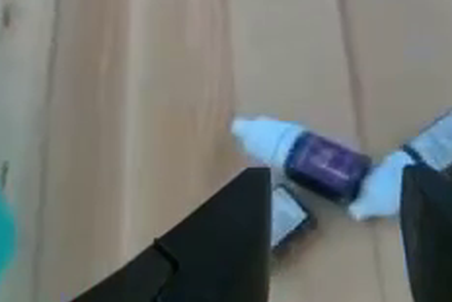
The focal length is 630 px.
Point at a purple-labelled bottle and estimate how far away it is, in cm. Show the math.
Location: (304, 154)
Edges: (287, 176), (306, 131)
Span in the image = √((306 − 287)² + (176 − 131)²) = 49 px
True span ≈ 1.6 cm
Depth = focal length × true span ÷ span in the image = 630 × 1.6 ÷ 49 = 20.6 cm
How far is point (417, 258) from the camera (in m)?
0.094
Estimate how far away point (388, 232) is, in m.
0.206
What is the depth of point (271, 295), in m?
0.205
